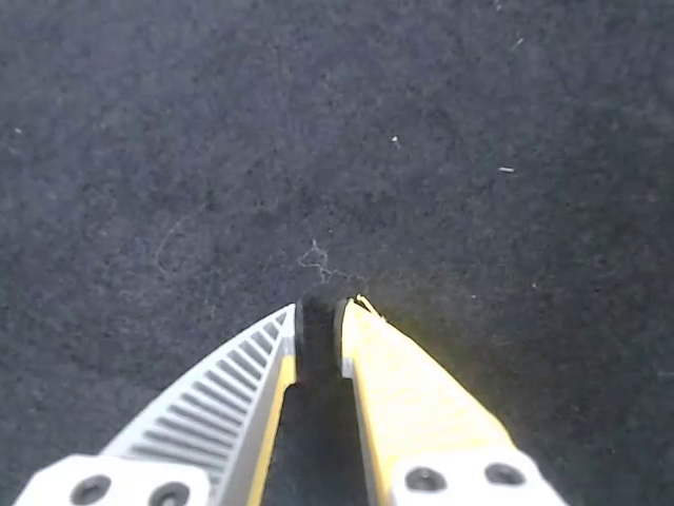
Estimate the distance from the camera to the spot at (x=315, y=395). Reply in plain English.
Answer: I'd say 5.2 inches.
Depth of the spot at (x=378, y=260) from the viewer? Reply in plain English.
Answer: It's about 4.9 inches away.
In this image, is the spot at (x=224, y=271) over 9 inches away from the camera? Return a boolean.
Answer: false
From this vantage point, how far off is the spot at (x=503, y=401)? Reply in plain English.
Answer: I'd estimate 5.1 inches.
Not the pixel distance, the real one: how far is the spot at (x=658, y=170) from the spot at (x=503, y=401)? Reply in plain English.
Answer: Looks like 2.8 inches.
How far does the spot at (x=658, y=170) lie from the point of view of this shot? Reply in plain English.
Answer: The spot at (x=658, y=170) sits about 4.7 inches away.
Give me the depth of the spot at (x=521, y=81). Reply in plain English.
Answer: It's 4.7 inches away.
